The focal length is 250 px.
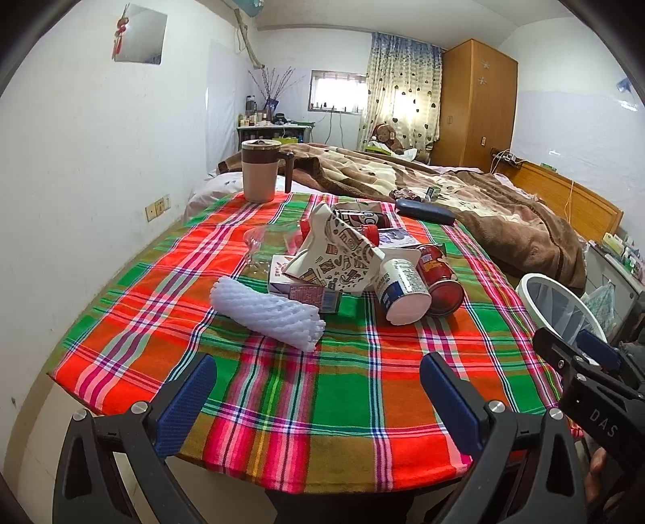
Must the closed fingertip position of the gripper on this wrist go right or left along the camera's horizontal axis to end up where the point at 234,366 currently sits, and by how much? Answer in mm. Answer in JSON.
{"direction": "left", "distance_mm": 68}

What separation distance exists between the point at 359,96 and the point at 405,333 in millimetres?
2864

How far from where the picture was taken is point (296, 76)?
6.583ft

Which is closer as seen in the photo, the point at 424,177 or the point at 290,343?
the point at 290,343

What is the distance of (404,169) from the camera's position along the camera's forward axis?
1.460m

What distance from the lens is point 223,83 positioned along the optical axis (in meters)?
1.496

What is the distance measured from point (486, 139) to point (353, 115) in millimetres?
1440

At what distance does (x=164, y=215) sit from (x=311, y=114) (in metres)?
1.966

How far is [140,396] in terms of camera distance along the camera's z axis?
0.449 ft

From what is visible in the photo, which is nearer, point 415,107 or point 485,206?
point 485,206

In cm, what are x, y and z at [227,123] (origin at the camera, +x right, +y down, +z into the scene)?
(-84.7, -146.2, 181.3)

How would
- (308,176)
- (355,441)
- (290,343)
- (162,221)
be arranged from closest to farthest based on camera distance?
(355,441), (290,343), (308,176), (162,221)

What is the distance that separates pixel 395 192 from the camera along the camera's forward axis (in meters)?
0.868

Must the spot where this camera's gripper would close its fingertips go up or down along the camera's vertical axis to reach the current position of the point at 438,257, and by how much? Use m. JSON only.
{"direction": "up", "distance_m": 0.064}

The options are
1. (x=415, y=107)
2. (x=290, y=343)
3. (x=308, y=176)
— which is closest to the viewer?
(x=290, y=343)

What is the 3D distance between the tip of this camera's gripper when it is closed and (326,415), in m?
0.063

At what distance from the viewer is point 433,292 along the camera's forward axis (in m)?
0.235

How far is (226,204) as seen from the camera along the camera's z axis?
0.494 meters

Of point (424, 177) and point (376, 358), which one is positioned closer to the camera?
point (376, 358)

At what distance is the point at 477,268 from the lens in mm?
346

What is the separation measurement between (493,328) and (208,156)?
82.14 inches

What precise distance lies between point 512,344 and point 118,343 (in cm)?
41.6

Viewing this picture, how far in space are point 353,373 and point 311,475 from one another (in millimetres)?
89

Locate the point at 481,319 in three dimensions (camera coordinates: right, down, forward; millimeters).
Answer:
(194, 44, 249)

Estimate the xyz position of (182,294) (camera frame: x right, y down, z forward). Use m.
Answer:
(-0.154, 0.012, 0.248)

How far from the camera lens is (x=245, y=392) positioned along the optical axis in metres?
0.164

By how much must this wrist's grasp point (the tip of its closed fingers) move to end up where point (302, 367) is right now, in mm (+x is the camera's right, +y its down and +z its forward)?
(-14, 32, 60)
